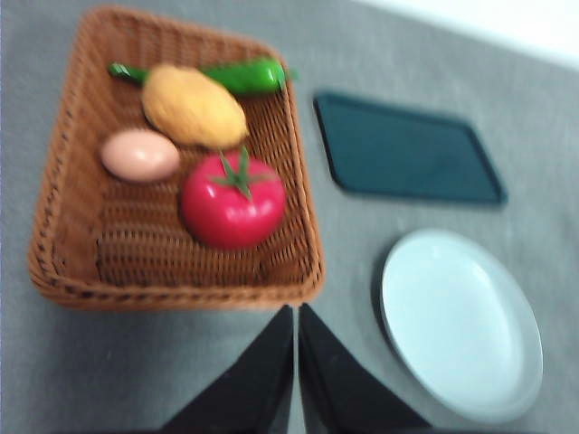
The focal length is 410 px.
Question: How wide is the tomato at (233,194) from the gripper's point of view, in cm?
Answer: Close to 8.1 cm.

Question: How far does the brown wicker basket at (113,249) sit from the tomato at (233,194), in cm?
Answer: Approximately 10.5 cm.

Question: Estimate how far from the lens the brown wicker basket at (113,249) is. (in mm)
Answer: About 320 mm from the camera.

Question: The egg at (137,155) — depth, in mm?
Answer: About 328 mm.

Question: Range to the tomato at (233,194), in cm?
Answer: The depth is 30.4 cm.

